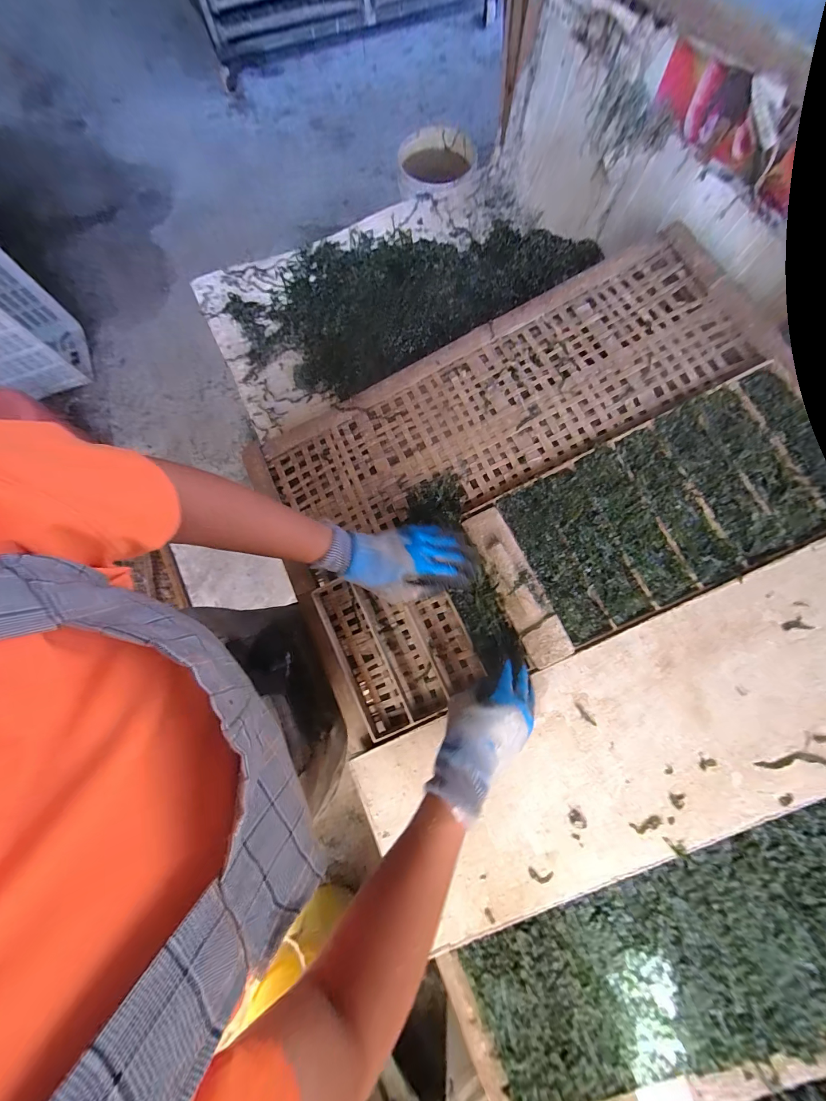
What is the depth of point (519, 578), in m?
0.46
